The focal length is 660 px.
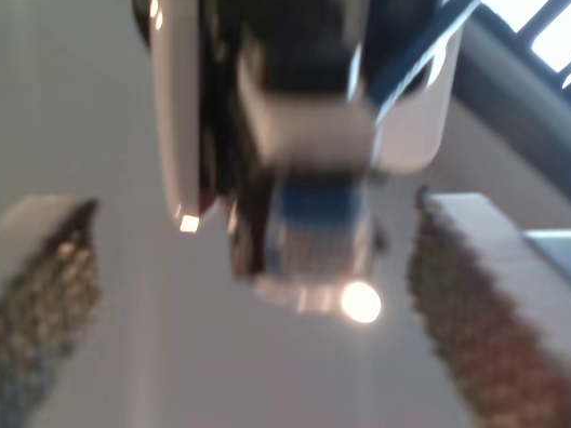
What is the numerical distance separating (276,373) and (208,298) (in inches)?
10.02

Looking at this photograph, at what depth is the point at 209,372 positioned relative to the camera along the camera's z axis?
167.6cm

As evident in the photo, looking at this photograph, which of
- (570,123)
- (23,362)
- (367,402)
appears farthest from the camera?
(570,123)

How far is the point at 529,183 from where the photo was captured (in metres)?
2.477

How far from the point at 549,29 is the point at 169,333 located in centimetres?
175.4

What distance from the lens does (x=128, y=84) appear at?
193.0cm

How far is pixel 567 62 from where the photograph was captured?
2436mm

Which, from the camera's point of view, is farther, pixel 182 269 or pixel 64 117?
pixel 64 117

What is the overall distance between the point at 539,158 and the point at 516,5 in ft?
1.845

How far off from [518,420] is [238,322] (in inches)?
63.27

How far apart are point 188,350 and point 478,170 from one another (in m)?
1.389

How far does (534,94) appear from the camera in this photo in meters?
2.427

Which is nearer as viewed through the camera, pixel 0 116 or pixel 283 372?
pixel 283 372

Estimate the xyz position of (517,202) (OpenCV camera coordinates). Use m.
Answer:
(0.863, -0.043, 2.500)

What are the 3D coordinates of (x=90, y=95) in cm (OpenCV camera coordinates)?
(-57.4, -34.8, 192.1)

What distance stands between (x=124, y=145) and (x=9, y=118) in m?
0.335

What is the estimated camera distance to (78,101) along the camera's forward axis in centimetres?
191.8

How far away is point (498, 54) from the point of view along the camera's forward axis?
2.435 m

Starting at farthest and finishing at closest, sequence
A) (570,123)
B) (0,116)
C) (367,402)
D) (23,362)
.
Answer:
1. (570,123)
2. (0,116)
3. (367,402)
4. (23,362)

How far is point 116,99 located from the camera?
1.927m

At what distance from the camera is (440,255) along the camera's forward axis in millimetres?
103

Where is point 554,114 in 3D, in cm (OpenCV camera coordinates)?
(96.6, -36.0, 242.1)

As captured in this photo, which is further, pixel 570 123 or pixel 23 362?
pixel 570 123
